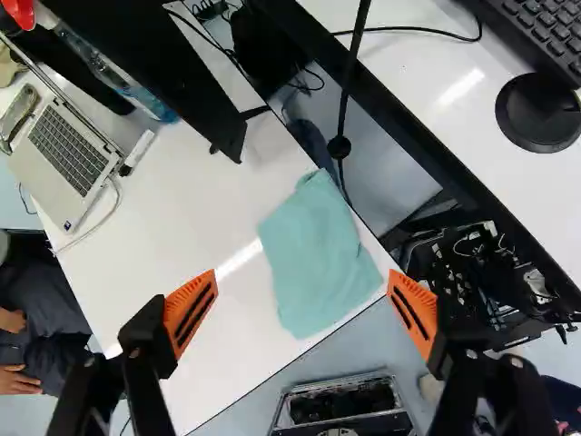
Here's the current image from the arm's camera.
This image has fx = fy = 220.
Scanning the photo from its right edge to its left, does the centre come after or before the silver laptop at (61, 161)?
Before.
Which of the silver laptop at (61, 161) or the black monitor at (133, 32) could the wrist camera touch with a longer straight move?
The silver laptop.
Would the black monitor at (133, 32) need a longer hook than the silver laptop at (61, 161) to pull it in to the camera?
No.
